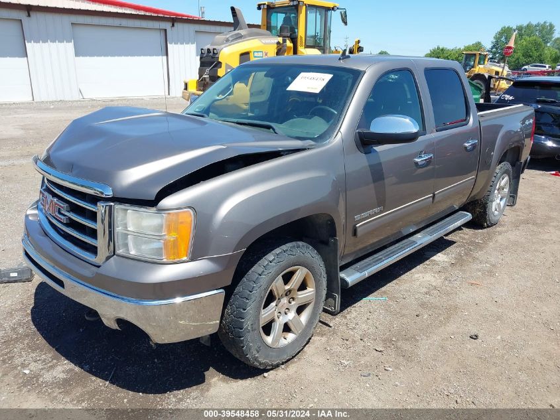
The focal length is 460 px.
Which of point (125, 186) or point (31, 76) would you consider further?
point (31, 76)

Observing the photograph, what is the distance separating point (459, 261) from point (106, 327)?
11.5 ft

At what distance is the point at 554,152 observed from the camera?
8.27 meters

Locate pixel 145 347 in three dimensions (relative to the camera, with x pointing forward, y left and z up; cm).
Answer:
(317, 93, -95)

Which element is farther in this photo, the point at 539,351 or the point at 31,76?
the point at 31,76

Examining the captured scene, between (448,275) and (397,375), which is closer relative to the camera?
(397,375)

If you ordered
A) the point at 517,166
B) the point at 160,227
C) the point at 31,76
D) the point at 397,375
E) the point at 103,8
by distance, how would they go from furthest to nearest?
the point at 103,8, the point at 31,76, the point at 517,166, the point at 397,375, the point at 160,227

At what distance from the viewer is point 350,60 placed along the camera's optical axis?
12.1 feet

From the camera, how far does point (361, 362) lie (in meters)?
3.08

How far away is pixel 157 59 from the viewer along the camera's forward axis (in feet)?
77.9

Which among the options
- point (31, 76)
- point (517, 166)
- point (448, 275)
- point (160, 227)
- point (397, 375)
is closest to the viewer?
point (160, 227)

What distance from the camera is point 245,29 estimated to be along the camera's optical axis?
13054 mm

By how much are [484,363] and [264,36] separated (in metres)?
11.5

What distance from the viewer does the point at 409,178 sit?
370cm

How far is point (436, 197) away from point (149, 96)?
2233 centimetres

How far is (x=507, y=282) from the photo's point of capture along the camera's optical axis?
4.34 m

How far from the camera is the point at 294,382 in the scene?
2865 millimetres

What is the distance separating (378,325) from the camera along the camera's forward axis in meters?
3.53

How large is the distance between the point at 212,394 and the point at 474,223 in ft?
14.2

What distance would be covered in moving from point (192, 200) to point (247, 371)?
1284 millimetres

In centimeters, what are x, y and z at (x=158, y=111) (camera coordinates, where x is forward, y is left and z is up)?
(362, 96, 78)

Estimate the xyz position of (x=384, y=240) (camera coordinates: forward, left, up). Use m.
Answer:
(3.79, -0.87, -0.25)

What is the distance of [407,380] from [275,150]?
1.68m
